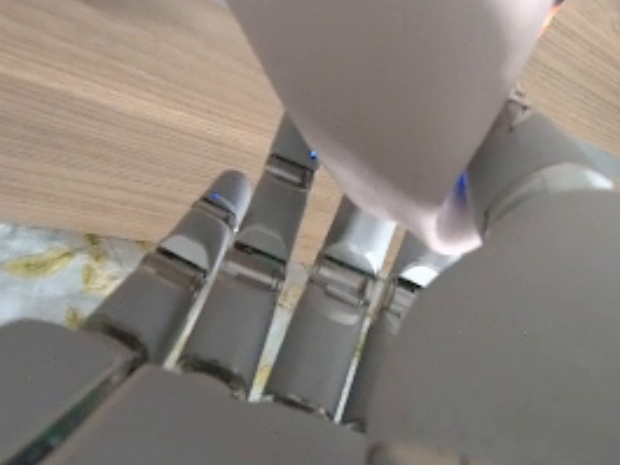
Looking through the camera, the surface at (246, 106) is about thirty-one centimetres away.
The straight-line distance between the surface at (197, 68) and the surface at (157, 101) is three centimetres.
In this image, the depth of the surface at (122, 164) is roughly thirty-five centimetres.
Of the two, the surface at (197, 68) and the surface at (118, 244), the one nearest the camera is the surface at (197, 68).
The surface at (211, 61) lies at roughly twenty-seven centimetres from the camera.
Taking depth into account, the surface at (211, 61) and the surface at (118, 244) are twenty-one centimetres apart.
The actual distance between the surface at (616, 52) and the surface at (122, 164) is close to thirty centimetres.
